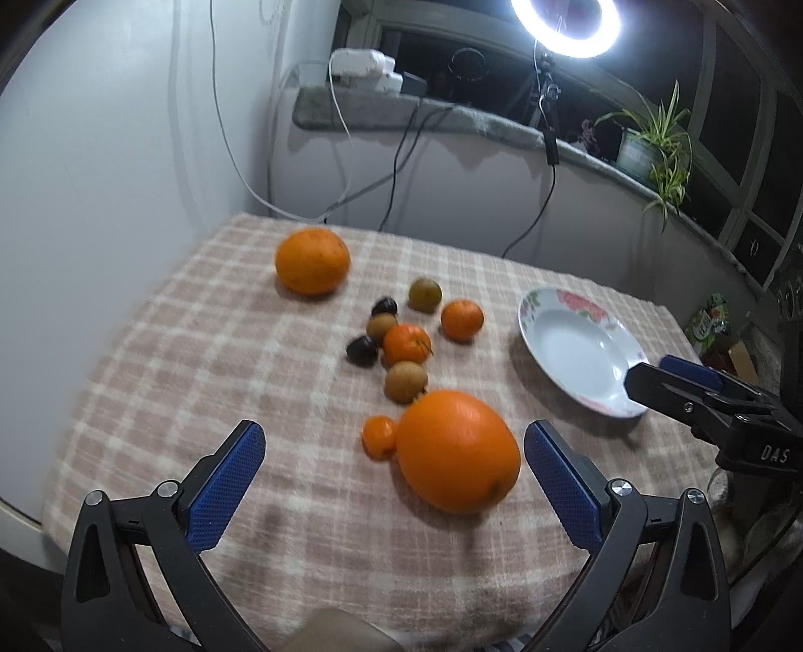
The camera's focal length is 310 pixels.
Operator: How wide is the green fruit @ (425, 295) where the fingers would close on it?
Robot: Close to 3.2cm.
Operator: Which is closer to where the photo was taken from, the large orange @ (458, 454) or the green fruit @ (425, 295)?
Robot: It's the large orange.
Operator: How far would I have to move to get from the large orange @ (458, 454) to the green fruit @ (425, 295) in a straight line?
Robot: Around 17.9cm, point to point.
